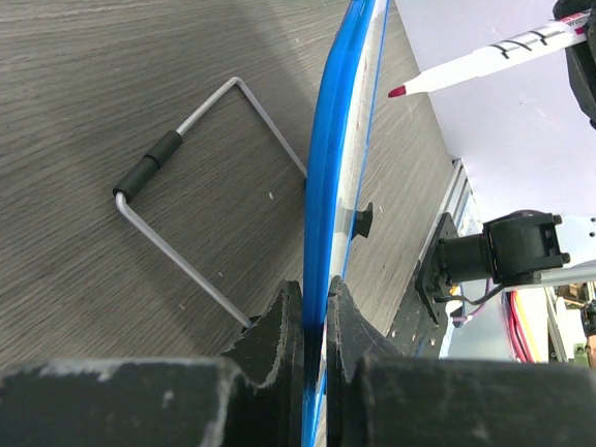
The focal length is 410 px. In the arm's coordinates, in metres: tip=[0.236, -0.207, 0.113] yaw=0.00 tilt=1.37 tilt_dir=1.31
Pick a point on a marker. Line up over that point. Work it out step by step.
Marker: pixel (475, 64)
Spot straight below the gripper: (157, 319)
Offset right in the picture ~ 0.015 m
Offset up in the picture ~ 0.078 m
Picture right, in the arm's axes = (cos(yaw), sin(yaw)) = (cos(0.00), sin(0.00)) = (1.000, 0.000)
Picture up, in the arm's axes = (-sin(yaw), cos(yaw)) = (0.000, 1.000)
Move = offset right * picture right + offset up * picture up = 0.015 * (1.000, 0.000) + 0.078 * (0.000, 1.000) = (0.015, 0.078) m
Goal = tip + move = (0.236, -0.207) + (0.015, 0.078) = (0.251, -0.129) m
Distance to move = sqrt(0.015**2 + 0.078**2) = 0.079 m
Lined up already (within 0.02 m)? 0.079 >= 0.02, so no
